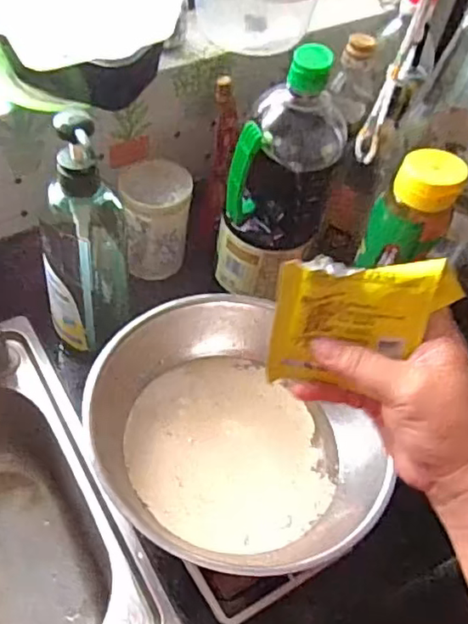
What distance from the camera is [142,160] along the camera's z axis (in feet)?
2.309

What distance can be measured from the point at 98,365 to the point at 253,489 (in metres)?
0.184

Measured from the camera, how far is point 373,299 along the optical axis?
13.42 inches

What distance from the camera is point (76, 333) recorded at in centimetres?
61.0

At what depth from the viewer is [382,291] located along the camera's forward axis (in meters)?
0.339

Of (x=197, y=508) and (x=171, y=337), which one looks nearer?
(x=197, y=508)

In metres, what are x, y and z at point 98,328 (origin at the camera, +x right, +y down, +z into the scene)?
(-0.161, 0.023, 0.665)

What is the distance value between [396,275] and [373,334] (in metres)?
0.037

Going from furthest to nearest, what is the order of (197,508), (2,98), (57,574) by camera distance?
(57,574)
(2,98)
(197,508)

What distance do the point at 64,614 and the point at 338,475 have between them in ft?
1.236

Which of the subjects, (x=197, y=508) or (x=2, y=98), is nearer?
(x=197, y=508)

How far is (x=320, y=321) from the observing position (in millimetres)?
349

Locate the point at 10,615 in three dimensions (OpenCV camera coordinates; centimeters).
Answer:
(-27.4, 37.4, 64.3)

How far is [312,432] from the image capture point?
0.588m

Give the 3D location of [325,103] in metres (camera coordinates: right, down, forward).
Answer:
(0.077, -0.185, 0.582)

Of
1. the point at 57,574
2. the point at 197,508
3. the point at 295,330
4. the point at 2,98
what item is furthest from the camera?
the point at 57,574

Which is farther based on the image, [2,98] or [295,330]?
[2,98]

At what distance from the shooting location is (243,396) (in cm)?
59.6

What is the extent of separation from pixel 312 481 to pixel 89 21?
455 millimetres

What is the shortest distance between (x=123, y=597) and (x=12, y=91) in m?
0.509

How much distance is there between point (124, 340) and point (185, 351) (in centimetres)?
7.7

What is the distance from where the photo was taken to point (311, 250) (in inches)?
27.03

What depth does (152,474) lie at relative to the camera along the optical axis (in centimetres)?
52.7
